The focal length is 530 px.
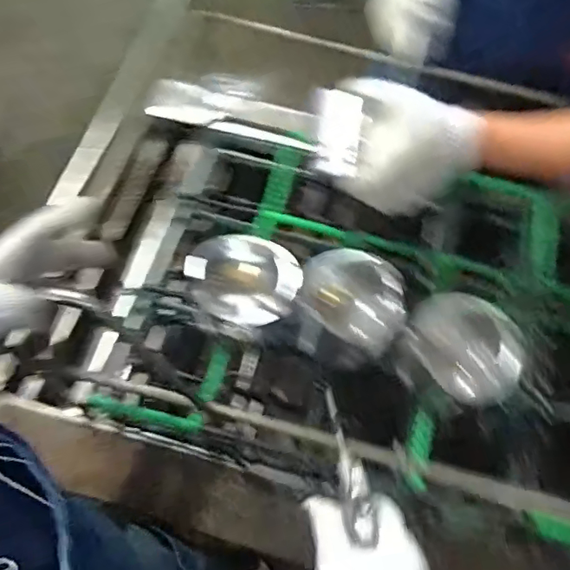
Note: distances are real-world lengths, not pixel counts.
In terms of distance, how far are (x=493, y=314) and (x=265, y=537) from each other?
1.218 feet

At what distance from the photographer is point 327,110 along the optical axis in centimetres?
62.2

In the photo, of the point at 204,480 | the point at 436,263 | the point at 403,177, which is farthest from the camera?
the point at 436,263

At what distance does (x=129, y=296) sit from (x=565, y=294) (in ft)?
1.962

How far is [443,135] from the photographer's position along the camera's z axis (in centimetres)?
57.9

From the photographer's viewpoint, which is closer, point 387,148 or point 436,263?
point 387,148

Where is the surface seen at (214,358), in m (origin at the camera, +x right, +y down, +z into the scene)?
(-0.089, 0.092, 0.660)

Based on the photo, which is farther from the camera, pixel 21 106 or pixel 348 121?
pixel 21 106

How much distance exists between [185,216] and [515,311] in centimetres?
49.9

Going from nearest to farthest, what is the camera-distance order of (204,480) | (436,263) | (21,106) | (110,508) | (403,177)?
(110,508)
(403,177)
(204,480)
(436,263)
(21,106)

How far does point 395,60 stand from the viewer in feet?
2.201

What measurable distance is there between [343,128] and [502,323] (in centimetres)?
29.6

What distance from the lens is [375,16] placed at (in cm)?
67.3

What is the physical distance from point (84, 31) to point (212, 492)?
2.168m

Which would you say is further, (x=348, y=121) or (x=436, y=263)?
(x=436, y=263)

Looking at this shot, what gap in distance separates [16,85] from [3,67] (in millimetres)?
76

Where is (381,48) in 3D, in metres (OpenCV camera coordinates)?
(0.123, -0.302, 0.672)

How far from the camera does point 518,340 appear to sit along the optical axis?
61.6 cm

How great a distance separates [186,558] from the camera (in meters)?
0.545

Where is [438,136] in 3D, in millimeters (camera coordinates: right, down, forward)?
(170, -164, 580)

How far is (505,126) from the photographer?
1.980 ft

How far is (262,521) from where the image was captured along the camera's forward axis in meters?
0.626

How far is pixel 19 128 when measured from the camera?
220.8 centimetres
